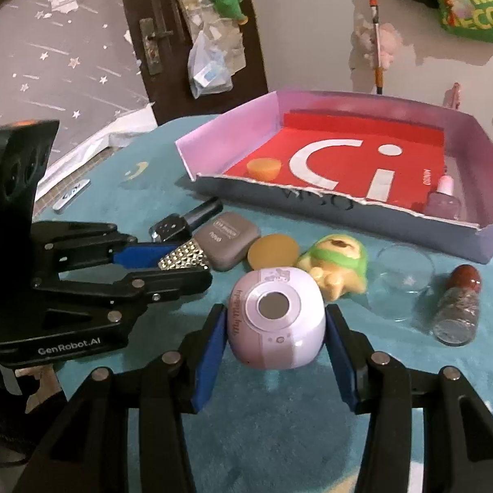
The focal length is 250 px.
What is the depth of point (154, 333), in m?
0.160
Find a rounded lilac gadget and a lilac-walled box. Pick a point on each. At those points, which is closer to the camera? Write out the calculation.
Rounded lilac gadget: pixel (277, 318), depth ≈ 10.2 cm
Lilac-walled box: pixel (486, 191), depth ≈ 17.4 cm
Depths: 10.2 < 17.4
Answer: rounded lilac gadget
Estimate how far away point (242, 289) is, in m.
0.113
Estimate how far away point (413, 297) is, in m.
0.149
